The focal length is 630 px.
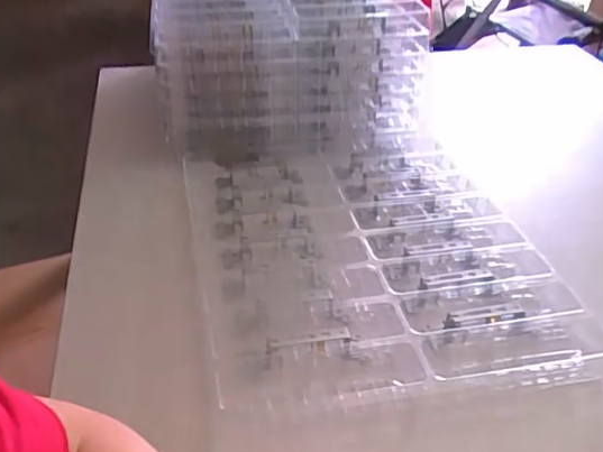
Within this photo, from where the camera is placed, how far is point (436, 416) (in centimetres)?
49.7

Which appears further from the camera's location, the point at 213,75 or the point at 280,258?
the point at 213,75

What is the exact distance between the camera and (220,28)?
750mm

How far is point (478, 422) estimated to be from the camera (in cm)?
49.8

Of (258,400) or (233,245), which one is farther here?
(233,245)

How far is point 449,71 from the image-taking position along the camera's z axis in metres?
1.273

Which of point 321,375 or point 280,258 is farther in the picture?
point 280,258

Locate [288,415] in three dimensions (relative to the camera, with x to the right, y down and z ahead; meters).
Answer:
(-0.010, 0.147, 0.488)

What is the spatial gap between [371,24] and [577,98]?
0.670m

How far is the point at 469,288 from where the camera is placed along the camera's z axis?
60.8 centimetres

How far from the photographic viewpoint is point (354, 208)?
2.371 feet

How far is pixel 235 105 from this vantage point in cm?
79.2

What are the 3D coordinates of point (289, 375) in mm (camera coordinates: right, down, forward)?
(-10, 125, 529)

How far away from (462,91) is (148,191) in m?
0.783

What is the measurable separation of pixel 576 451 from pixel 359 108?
20.32 inches

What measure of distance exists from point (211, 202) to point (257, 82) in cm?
16.5

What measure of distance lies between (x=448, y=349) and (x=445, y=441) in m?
0.093

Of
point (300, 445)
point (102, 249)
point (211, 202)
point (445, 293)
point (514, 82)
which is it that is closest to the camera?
point (300, 445)

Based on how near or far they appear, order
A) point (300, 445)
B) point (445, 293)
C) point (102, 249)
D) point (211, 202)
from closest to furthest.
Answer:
point (300, 445) → point (445, 293) → point (102, 249) → point (211, 202)

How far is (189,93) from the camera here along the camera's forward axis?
78.9 cm

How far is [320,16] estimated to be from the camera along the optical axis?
781 mm

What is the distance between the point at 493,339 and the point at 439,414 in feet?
0.334

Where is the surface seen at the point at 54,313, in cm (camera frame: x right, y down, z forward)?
(-36.3, 12.9, 92.9)
